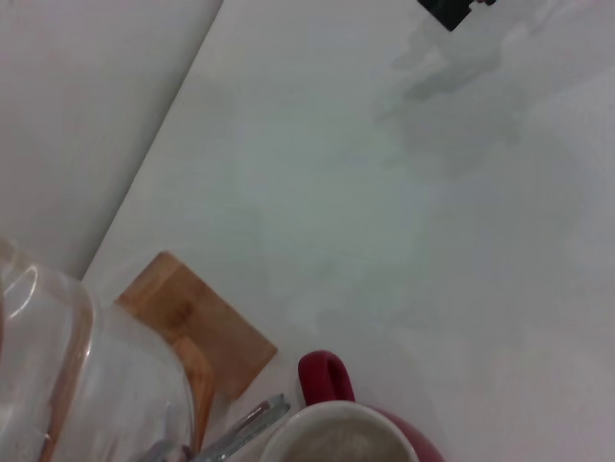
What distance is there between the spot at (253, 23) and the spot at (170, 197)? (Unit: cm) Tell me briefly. 19.0 centimetres or so.
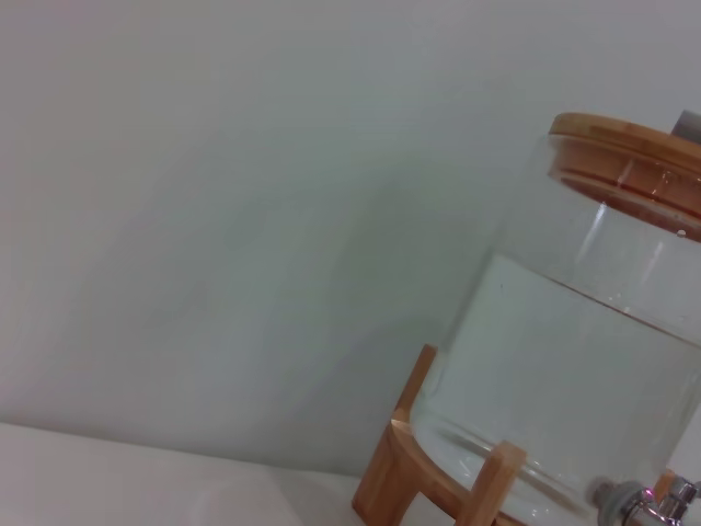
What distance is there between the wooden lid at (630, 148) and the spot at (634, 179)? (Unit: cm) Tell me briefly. 1.6 centimetres or so.
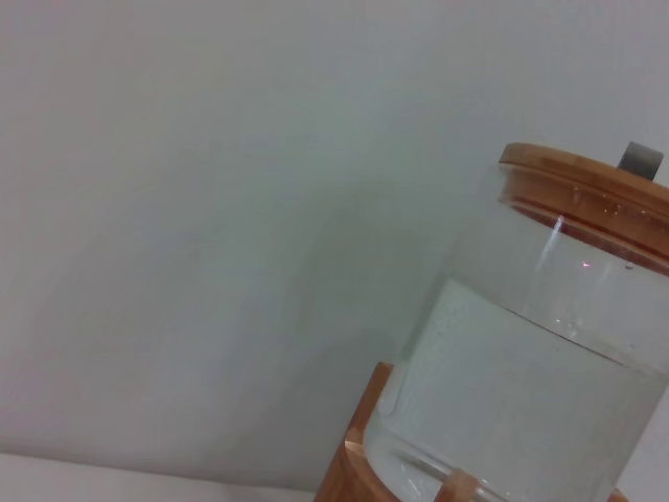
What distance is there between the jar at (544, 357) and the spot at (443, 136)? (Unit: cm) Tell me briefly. 21.1 centimetres or so.
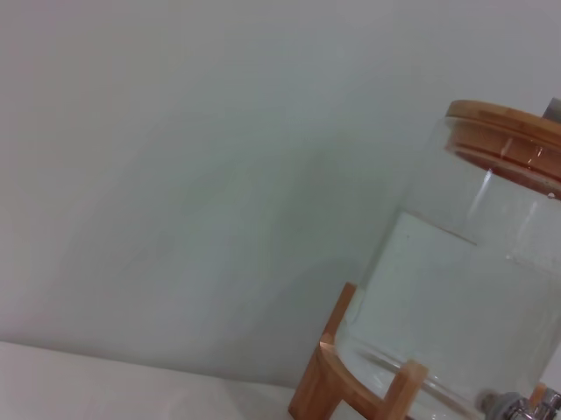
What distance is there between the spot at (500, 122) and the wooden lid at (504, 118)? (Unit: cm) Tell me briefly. 0.3 centimetres or so.
